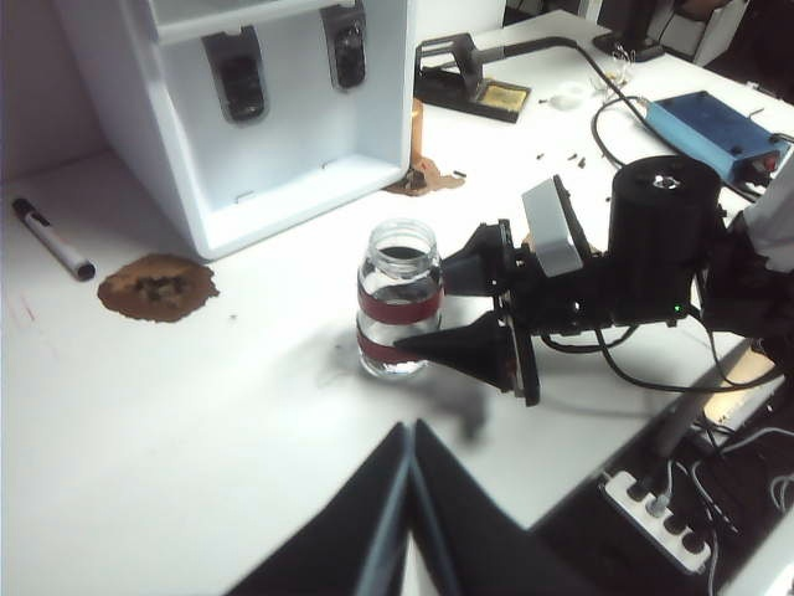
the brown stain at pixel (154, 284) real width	10.8 cm
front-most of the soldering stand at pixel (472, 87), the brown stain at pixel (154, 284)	the brown stain
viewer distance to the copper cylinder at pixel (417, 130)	64.9 cm
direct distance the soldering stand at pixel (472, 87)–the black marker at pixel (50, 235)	53.2 cm
